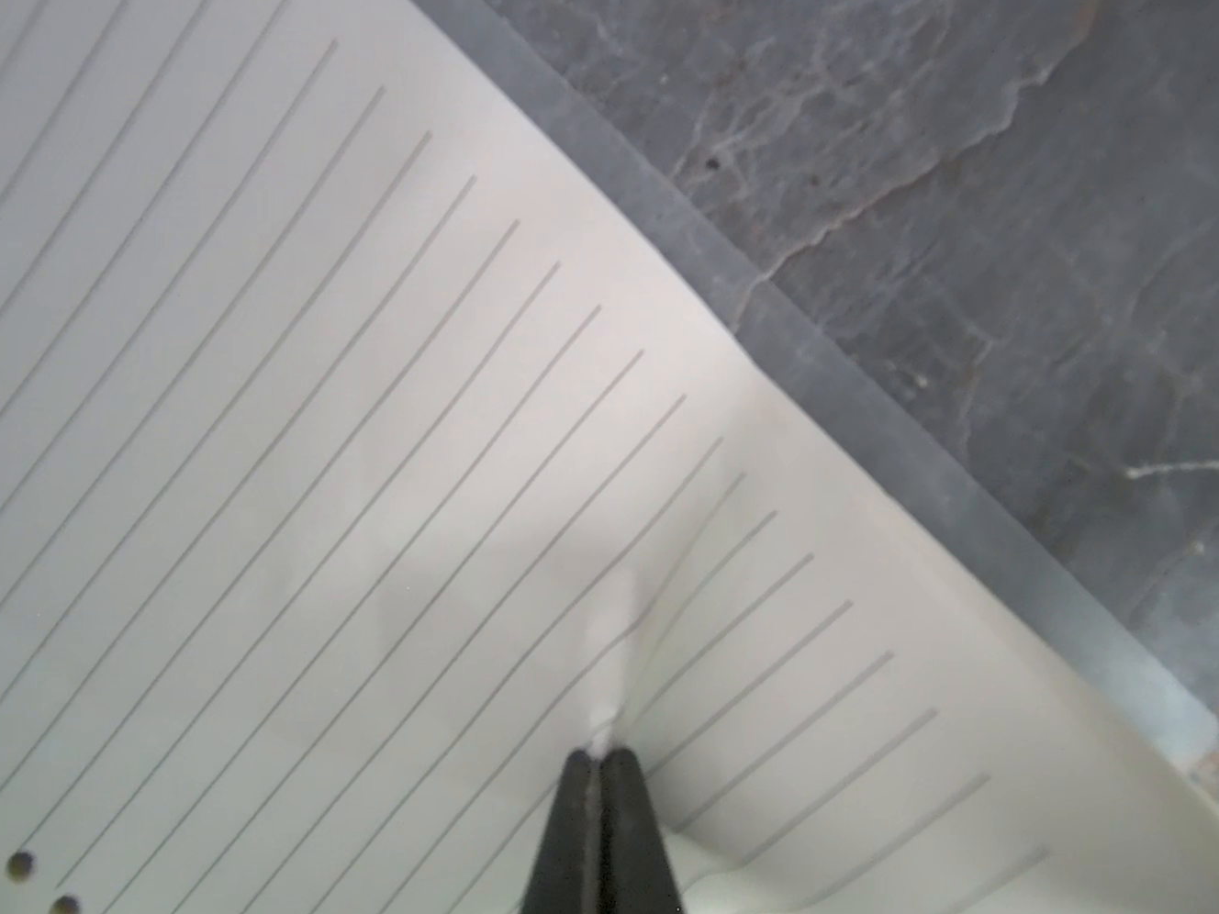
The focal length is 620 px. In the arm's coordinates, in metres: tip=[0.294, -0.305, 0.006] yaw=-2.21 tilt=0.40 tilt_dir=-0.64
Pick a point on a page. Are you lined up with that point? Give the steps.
Page: pixel (270, 483)
Going straight down, the gripper lands at: (604, 758)
Offset right in the image: about -0.050 m
Offset up in the image: about 0.041 m
Image right, in the arm's axes = (cos(yaw), sin(yaw)) = (cos(-2.21), sin(-2.21)) = (-0.597, -0.803)
Image up, in the arm's axes = (-sin(yaw), cos(yaw)) = (0.803, -0.597)
Move = offset right * image right + offset up * image up = -0.050 * (-0.597, -0.803) + 0.041 * (0.803, -0.597) = (0.063, 0.016) m
Target = tip + move = (0.294, -0.305) + (0.063, 0.016) = (0.357, -0.289) m
Length of the move = sqrt(0.063^2 + 0.016^2) = 0.065 m
Lined up (within 0.02 m)? 0.065 >= 0.02, so no
